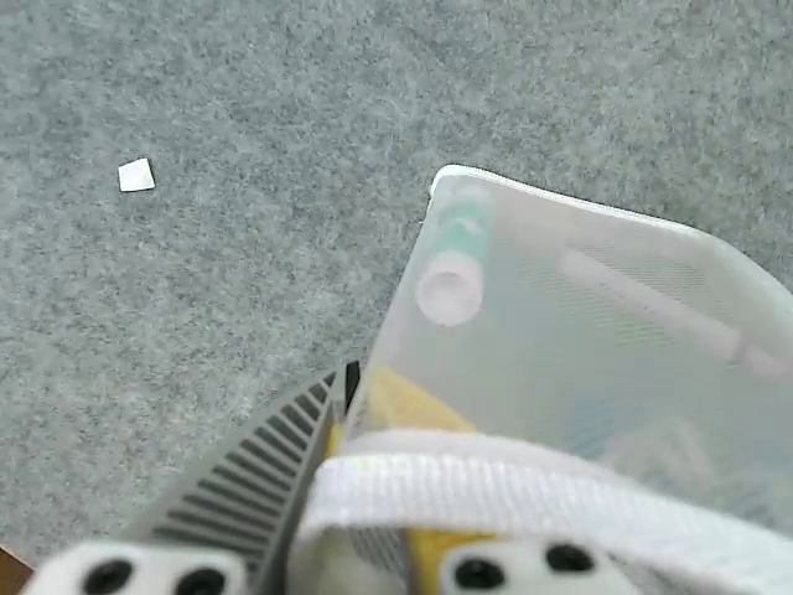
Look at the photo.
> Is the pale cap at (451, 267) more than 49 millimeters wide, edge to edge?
No
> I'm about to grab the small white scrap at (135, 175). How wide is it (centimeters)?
1.5 centimeters
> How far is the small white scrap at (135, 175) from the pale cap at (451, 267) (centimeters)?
14.1 centimeters
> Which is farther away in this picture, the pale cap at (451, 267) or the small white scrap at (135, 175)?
The small white scrap
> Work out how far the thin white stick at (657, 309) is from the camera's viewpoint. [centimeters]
18.9 centimeters
